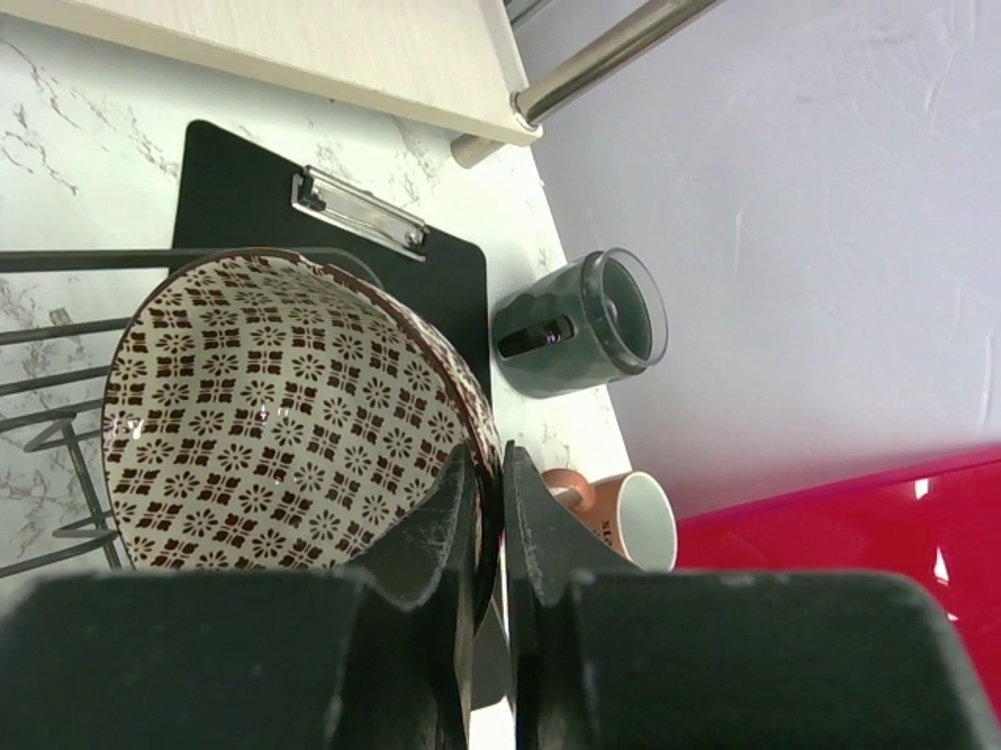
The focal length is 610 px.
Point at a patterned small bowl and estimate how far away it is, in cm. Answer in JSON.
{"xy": [287, 410], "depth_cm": 18.8}
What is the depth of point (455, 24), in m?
0.407
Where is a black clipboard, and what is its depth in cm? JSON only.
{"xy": [247, 196], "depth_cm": 32.7}
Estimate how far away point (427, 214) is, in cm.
43.5
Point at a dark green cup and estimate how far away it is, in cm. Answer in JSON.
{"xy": [588, 327], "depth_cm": 38.6}
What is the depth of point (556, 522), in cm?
9.6
